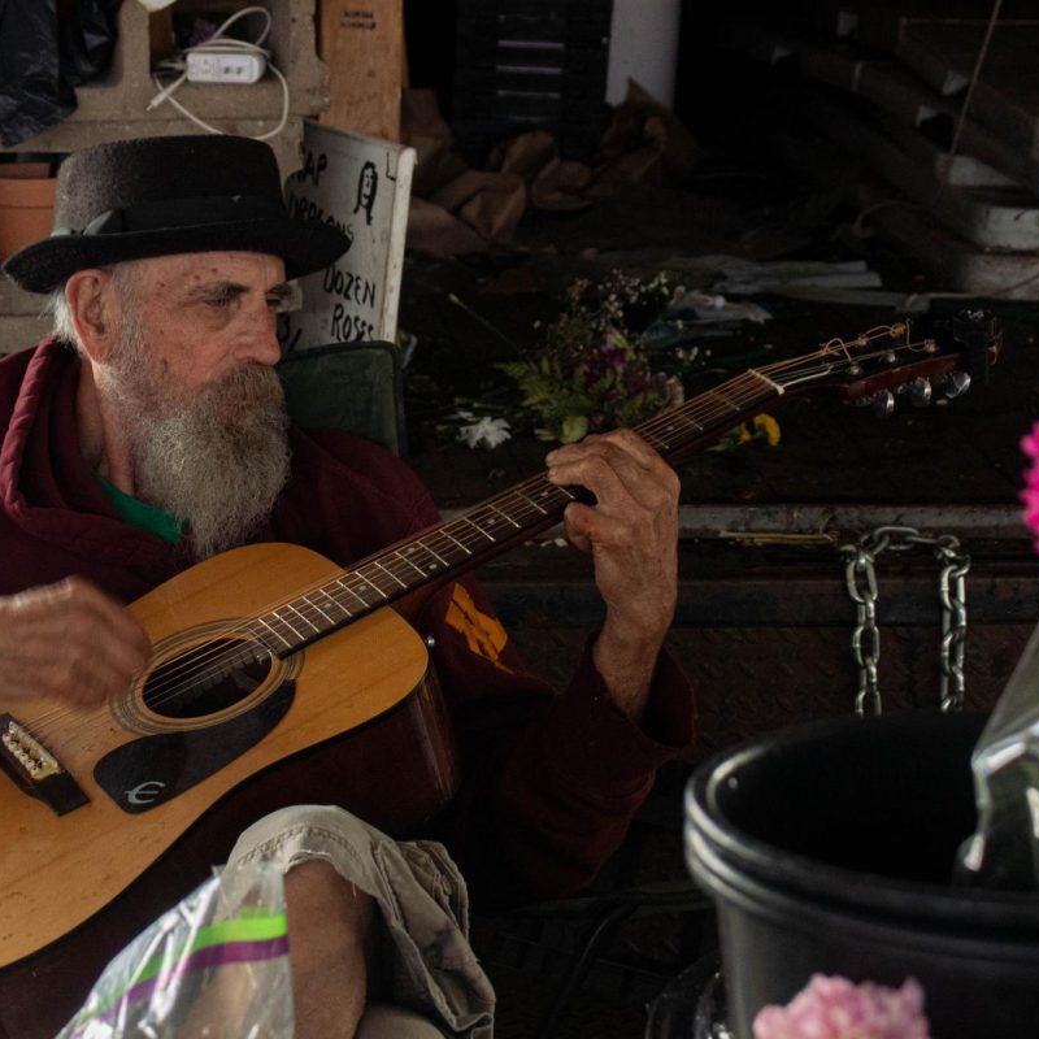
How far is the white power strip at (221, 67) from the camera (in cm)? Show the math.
Opposite edges: (185, 63), (266, 67)
Real size ≈ 19.5 cm
Size in the image = √((266 − 185)² + (67 − 63)²) = 81 px
Focal length ≈ 1830 px
Distance = focal length × real size / size in the image = 1830 × 19.5 / 81 = 440.6 cm
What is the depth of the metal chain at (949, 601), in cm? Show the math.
Opposite edges: (880, 526), (880, 714)
Real size ≈ 37.3 cm
Size in the image = 714 − 526 = 188 px
Distance = focal length × real size / size in the image = 1830 × 37.3 / 188 = 363.1 cm
